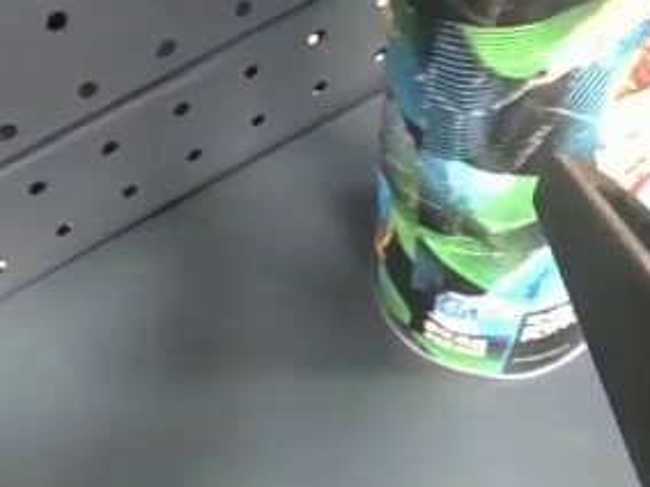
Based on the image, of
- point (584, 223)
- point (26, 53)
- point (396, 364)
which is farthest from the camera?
point (396, 364)

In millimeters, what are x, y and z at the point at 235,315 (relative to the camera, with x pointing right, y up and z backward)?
(-28, -22, -231)

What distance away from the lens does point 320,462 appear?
0.210 meters

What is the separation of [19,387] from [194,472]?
0.196 ft

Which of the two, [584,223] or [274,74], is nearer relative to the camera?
[584,223]

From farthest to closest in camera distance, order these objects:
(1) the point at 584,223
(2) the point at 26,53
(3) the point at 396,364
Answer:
(3) the point at 396,364 → (2) the point at 26,53 → (1) the point at 584,223

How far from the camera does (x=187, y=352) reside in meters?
0.224

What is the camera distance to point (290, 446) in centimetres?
21.2

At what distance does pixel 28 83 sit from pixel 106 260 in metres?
0.074

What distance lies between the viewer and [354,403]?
0.219m

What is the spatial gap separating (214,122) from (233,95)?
0.036 ft

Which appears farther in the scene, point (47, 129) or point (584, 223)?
point (47, 129)

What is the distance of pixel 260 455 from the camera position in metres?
0.210

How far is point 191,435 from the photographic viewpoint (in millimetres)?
212

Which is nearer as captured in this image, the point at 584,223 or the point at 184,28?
the point at 584,223

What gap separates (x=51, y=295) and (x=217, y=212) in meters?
0.061

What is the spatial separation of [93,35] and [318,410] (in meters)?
0.120

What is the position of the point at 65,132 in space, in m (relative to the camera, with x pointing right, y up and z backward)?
(-0.073, 0.031, -0.203)

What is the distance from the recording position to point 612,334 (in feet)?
0.375

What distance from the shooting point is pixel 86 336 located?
0.226 metres

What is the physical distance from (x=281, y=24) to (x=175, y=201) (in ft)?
0.227

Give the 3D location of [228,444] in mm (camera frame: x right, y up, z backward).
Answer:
(-27, -56, -211)

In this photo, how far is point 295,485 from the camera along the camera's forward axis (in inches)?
8.12
